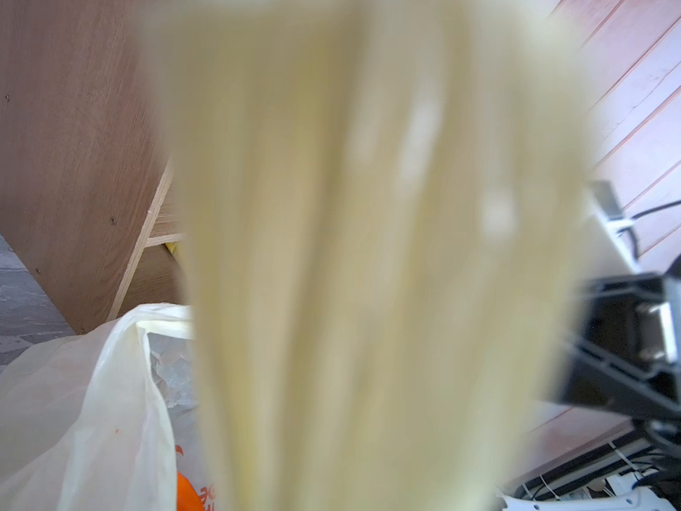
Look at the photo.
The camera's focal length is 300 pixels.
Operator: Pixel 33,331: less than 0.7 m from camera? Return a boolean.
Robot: True
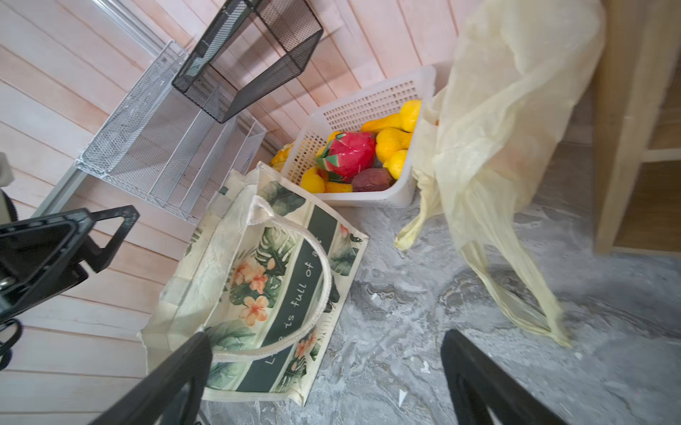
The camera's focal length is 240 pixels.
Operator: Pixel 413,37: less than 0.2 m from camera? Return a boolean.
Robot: False
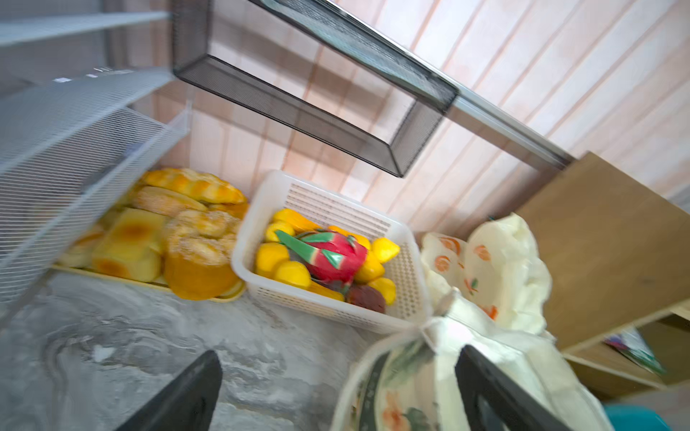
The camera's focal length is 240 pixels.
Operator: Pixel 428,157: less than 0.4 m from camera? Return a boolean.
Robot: False
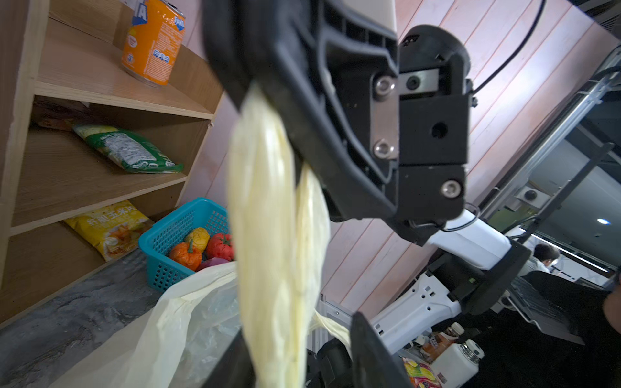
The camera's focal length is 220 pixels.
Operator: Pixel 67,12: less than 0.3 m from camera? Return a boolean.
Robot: False
